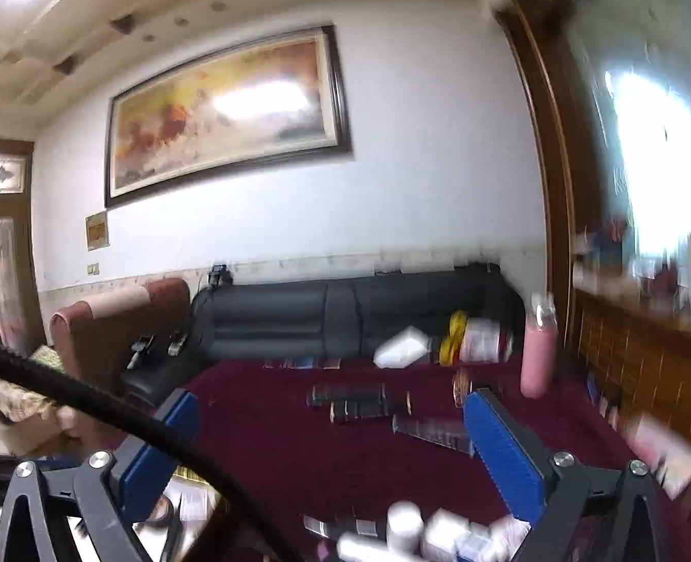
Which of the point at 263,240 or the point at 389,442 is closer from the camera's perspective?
the point at 389,442

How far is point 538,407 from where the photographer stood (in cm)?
45.3

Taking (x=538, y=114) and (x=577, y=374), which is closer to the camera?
(x=577, y=374)

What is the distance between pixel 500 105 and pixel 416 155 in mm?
680

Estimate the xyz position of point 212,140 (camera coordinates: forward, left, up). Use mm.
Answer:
(1739, 831, 906)

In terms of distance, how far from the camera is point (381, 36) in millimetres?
1583

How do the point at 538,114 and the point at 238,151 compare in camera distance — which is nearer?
the point at 538,114

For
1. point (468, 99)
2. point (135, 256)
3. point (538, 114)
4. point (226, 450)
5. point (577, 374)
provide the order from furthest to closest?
1. point (135, 256)
2. point (468, 99)
3. point (538, 114)
4. point (577, 374)
5. point (226, 450)

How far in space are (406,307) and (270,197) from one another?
39.20 inches

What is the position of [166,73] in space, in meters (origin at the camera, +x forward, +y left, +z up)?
(1.686, 1.290, 1.576)

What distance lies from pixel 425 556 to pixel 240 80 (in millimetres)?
2280

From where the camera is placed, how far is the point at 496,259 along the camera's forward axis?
1.682m

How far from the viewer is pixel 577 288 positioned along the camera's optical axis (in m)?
1.152

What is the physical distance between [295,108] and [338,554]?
1.978 metres

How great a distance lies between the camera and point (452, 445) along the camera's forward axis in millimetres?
405

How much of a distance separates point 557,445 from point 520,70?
1941 millimetres

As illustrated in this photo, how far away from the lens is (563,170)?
1.201 m

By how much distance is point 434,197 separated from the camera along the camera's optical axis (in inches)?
66.49

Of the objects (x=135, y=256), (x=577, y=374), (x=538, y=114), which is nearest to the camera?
(x=577, y=374)

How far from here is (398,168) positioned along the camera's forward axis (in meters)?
1.689

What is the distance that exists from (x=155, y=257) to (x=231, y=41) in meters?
1.638

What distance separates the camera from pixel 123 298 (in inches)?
50.23

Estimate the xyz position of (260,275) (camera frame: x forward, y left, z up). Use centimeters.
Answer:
(183.6, 50.7, 3.8)
